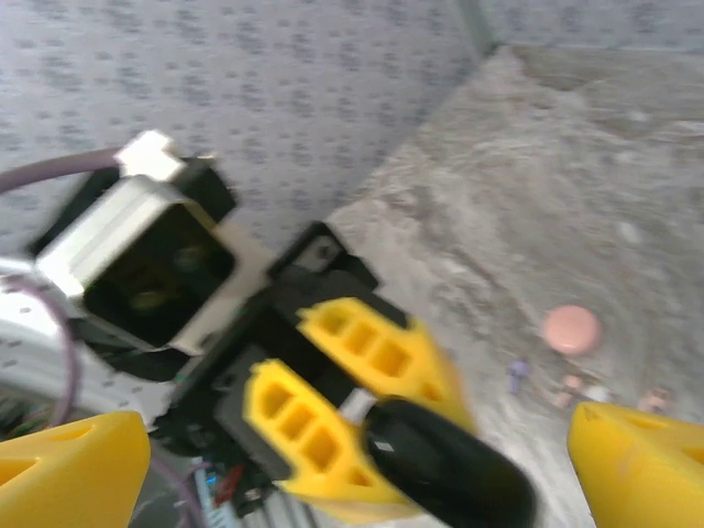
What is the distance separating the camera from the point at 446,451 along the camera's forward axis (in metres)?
0.098

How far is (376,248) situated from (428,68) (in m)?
0.402

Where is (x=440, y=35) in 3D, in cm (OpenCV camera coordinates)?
(16.4, -43.1, 80.4)

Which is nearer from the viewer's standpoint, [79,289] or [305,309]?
[79,289]

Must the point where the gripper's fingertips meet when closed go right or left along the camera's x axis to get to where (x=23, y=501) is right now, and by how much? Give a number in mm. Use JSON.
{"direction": "left", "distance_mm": 49}

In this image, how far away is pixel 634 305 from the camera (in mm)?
402

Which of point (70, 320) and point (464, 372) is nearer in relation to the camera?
point (70, 320)

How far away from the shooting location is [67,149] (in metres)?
0.616

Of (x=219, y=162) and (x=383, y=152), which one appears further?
(x=383, y=152)

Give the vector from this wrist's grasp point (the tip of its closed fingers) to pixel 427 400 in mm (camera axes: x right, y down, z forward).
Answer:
(20, 4, 31)

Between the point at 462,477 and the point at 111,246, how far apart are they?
10.5 centimetres

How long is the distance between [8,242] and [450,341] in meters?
0.606

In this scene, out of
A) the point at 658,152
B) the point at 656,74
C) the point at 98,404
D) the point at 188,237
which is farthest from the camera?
the point at 656,74

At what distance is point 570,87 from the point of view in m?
0.623

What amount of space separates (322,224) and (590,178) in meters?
0.450

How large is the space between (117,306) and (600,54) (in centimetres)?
74.0

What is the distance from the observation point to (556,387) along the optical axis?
1.312ft

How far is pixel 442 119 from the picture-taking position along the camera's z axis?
0.762 m

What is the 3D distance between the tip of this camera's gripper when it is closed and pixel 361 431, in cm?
2.1

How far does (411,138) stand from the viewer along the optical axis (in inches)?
30.92

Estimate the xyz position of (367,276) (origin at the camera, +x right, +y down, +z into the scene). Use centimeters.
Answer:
(0.7, 0.5, 19.5)

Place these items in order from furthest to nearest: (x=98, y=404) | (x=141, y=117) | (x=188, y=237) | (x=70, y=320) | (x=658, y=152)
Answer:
(x=141, y=117) → (x=658, y=152) → (x=98, y=404) → (x=70, y=320) → (x=188, y=237)

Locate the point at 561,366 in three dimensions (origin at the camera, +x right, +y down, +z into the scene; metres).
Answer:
(0.199, 0.098, 0.408)

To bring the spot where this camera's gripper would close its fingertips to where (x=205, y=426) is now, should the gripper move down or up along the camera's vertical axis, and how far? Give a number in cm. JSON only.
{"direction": "down", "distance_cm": 2.5}

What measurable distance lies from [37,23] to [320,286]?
2.084 ft

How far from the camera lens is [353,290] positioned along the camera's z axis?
15.2 centimetres

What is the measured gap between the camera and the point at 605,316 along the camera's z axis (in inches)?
16.22
